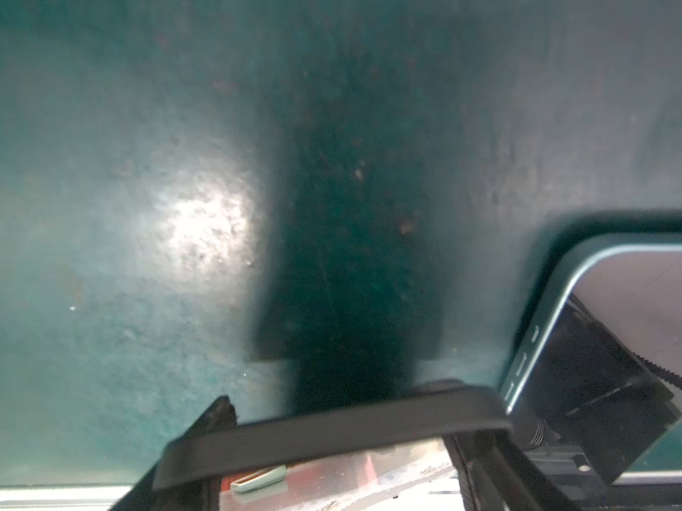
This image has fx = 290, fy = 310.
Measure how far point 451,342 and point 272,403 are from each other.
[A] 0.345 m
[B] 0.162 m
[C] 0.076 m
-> C
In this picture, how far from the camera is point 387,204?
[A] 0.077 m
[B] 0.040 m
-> A
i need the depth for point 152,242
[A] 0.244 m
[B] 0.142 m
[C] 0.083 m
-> C
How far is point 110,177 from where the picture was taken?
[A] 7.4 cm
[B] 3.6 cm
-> A
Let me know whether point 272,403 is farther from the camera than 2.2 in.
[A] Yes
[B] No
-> A
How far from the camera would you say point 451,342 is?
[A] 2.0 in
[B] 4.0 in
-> B
